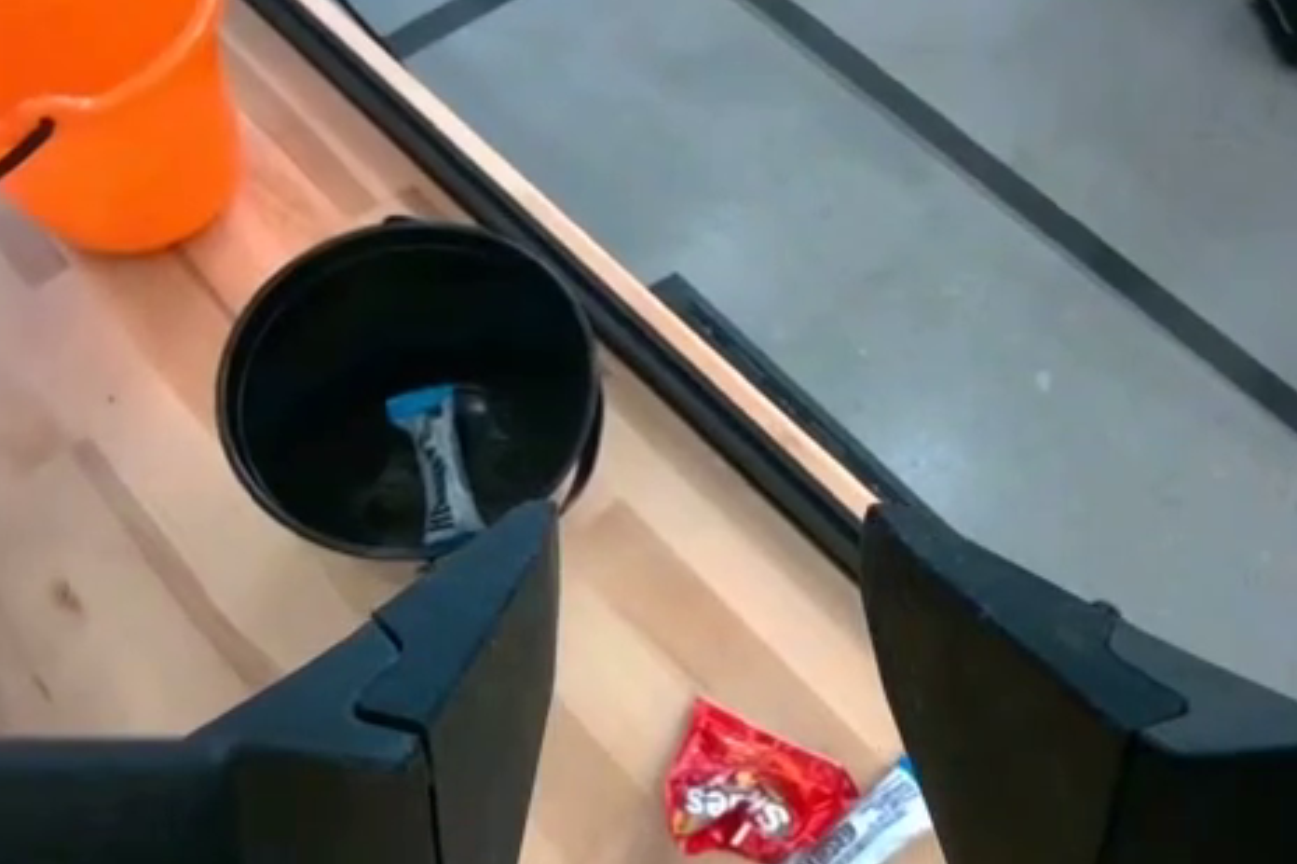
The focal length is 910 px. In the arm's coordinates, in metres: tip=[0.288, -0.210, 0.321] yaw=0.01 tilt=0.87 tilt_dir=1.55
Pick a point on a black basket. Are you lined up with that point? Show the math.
Black basket: pixel (320, 384)
Where the gripper would land if lowered vertically: (646, 811)
Gap right in the picture ≈ -0.151 m
Gap up in the picture ≈ 0.173 m
Picture right, in the arm's axes = (cos(yaw), sin(yaw)) = (cos(0.01), sin(0.01)) = (1.000, 0.010)
Picture up, in the arm's axes = (-sin(yaw), cos(yaw)) = (-0.010, 1.000)
Move = gap right * picture right + gap up * picture up = -0.151 * (1.000, 0.010) + 0.173 * (-0.010, 1.000) = (-0.153, 0.171) m
Target = tip + move = (0.288, -0.210) + (-0.153, 0.171) = (0.135, -0.039) m
Length of the move = sqrt((-0.153)^2 + 0.171^2) = 0.229 m
Lined up (within 0.02 m)? 0.229 >= 0.02, so no
